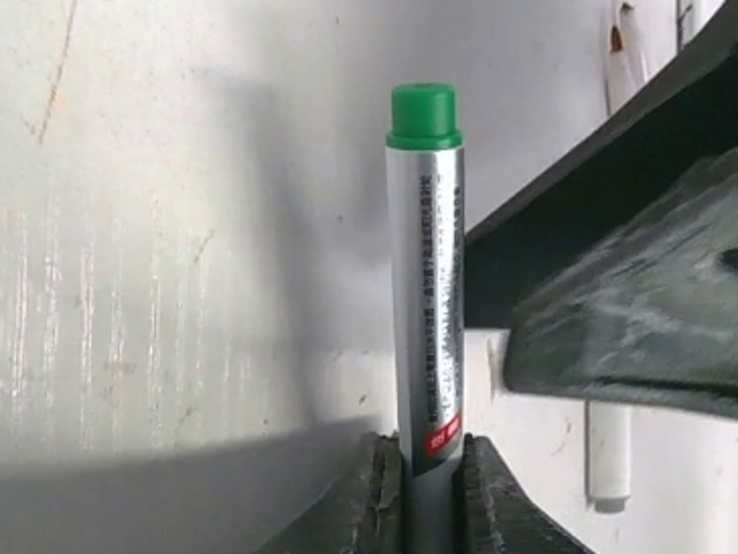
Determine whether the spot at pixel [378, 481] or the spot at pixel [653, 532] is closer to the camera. spot at pixel [378, 481]
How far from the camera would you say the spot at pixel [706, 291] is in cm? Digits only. 11.0
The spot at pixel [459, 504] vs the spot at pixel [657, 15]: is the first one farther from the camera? No.
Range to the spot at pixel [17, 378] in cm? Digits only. 9.4
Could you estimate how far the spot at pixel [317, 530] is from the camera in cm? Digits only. 9.5
